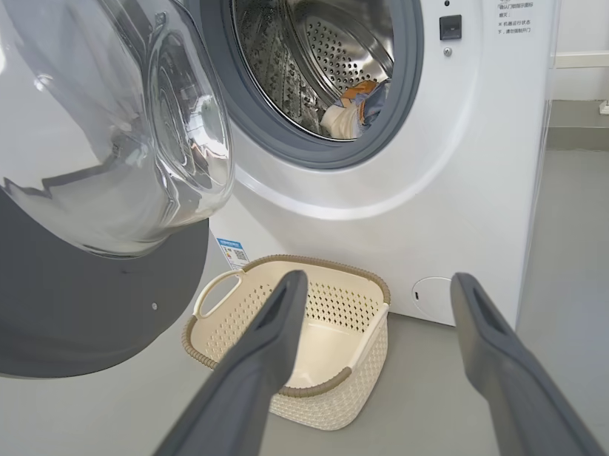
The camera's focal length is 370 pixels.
- What distance is there between the surface at (586, 169) and the steel drum near (323, 39)? Reply in plain English.
- About 709 millimeters, straight-line.
- Tell me the distance from the viewpoint to the surface at (586, 169). Reply in plain English.
- Roughly 799 millimeters.
- How far away does the steel drum near (323, 39) sit from the point where this was shot? Reply in plain English.
- 667 millimeters, roughly.
